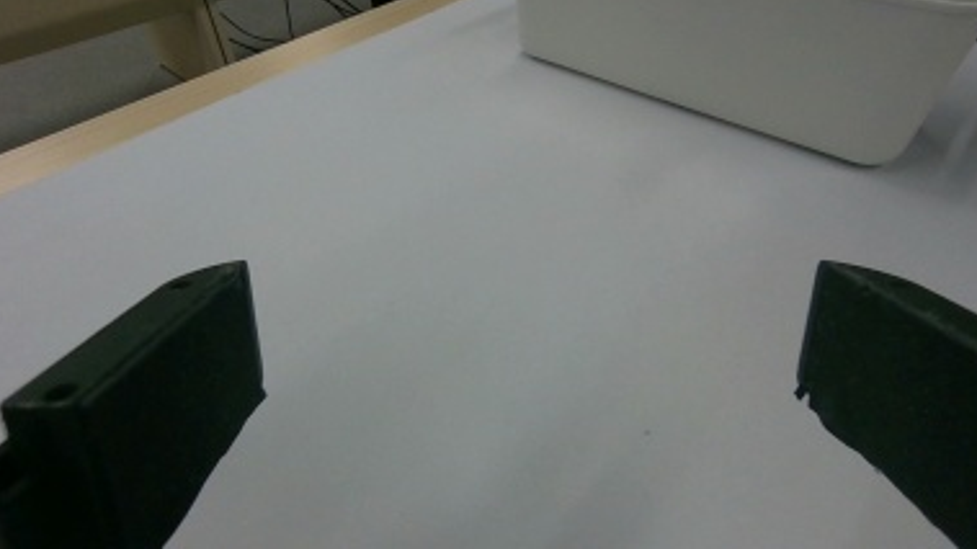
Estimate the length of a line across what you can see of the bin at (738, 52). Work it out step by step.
Real size ≈ 26.2 cm
Edge pixels: (519, 17), (966, 57)
Size in the image = √((966 - 519)² + (57 - 17)²) = 449 px
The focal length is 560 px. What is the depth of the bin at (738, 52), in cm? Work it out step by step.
Depth = focal length × real size / size in the image = 560 × 26.2 / 449 = 32.7 cm
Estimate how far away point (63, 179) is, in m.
0.327
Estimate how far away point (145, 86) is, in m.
1.886
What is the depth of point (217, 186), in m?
0.320
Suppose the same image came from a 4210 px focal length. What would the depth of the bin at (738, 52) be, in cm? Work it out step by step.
Depth = focal length × real size / size in the image = 4210 × 26.2 / 449 = 245.7 cm
